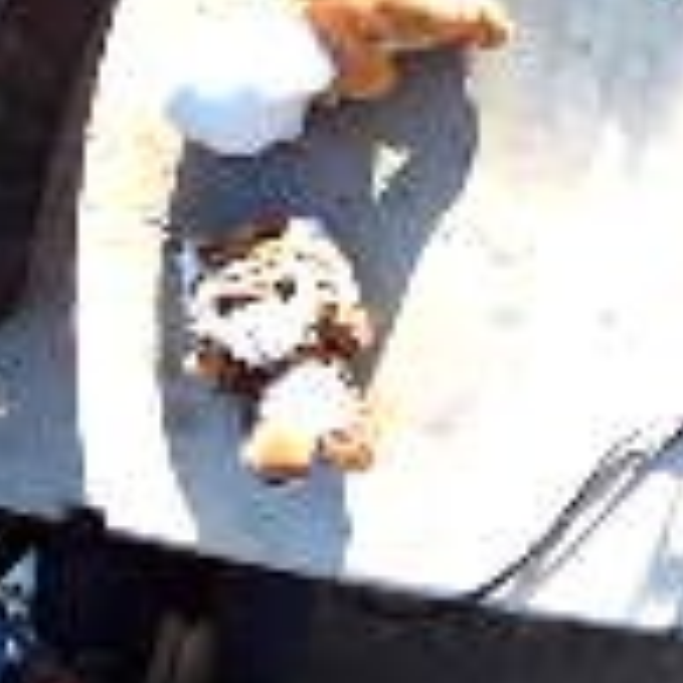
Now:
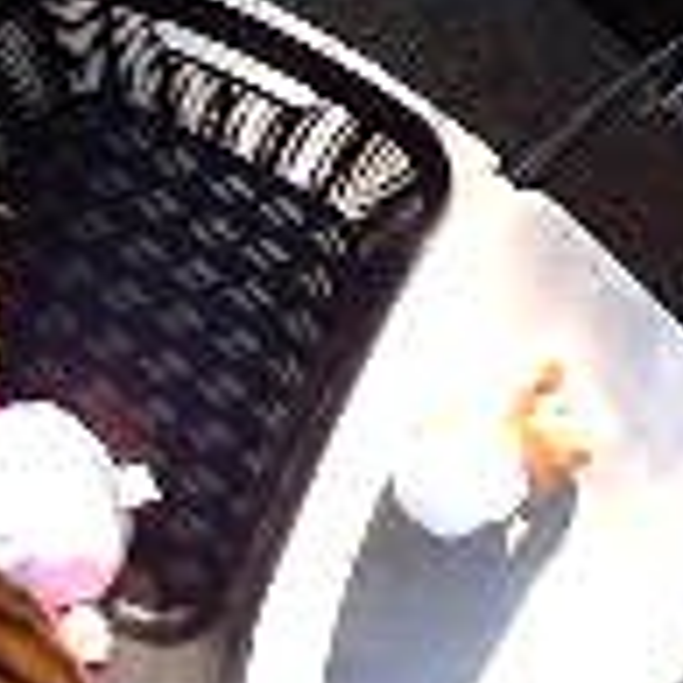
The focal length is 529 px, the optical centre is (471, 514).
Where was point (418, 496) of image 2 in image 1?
[179, 100]
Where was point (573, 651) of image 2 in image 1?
[516, 343]
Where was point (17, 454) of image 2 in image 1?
out of view
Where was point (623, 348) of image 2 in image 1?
out of view
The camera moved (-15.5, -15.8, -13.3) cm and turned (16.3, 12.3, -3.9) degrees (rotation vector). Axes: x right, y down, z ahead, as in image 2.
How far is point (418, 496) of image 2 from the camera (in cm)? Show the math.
In image 1: (179, 100)
Lens distortion: too large to triangulate
Estimated depth: about 36.4 cm
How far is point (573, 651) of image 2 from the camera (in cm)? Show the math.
In image 1: (516, 343)
Lens distortion: small
With the camera's turn undone = (516, 343) rotated by (-16.3, -12.3, 3.9) degrees = (408, 499)
Disparity in x = 408 - 573 = -165 px
Pixels from centre = 408 - 471 = -63 px
Depth = (focal length * move right - pixels from centre * move ahead) / disparity = (529 * (-15.5) - (-63) * (-13.3)) / (-165) = (-8199.5 - 837.9) / (-165) = -9037.4 / (-165) = 54.8 cm
